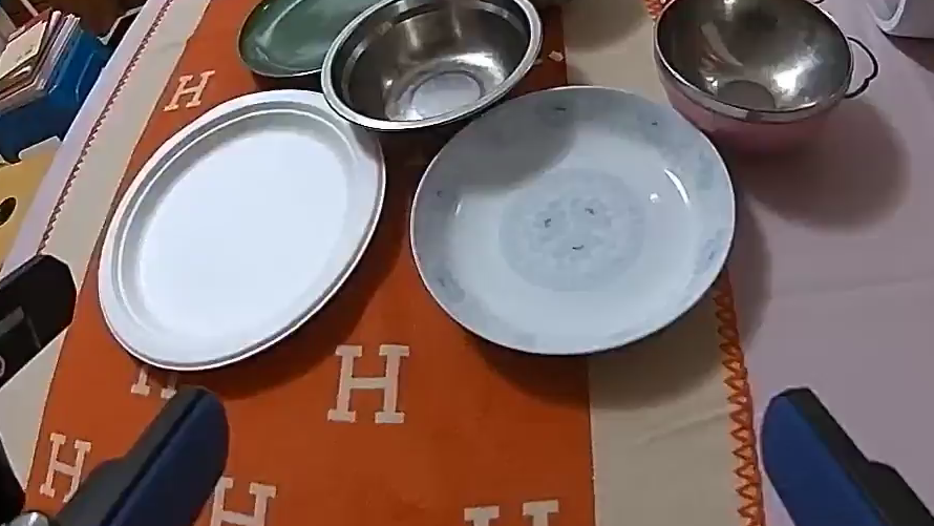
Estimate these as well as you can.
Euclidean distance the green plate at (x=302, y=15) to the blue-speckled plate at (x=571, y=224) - 346mm.
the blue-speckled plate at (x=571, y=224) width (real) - 177mm.
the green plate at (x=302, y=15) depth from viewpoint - 556mm.
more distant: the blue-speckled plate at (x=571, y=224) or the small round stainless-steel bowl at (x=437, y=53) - The small round stainless-steel bowl.
